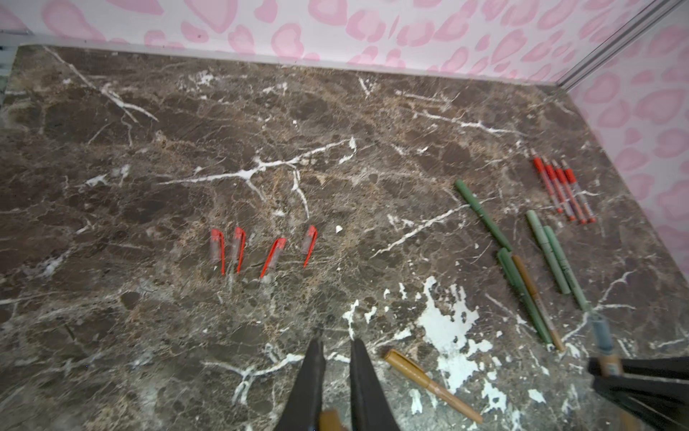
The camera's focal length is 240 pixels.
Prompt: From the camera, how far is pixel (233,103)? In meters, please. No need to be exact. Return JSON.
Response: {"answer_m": 0.36}

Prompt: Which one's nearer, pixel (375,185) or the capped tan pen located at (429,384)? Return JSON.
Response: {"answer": "capped tan pen located at (429,384)"}

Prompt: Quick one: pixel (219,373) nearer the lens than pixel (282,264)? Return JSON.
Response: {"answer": true}

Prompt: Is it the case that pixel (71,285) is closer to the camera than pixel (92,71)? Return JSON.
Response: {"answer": true}

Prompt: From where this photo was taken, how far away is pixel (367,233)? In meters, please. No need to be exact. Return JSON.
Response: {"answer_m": 0.34}

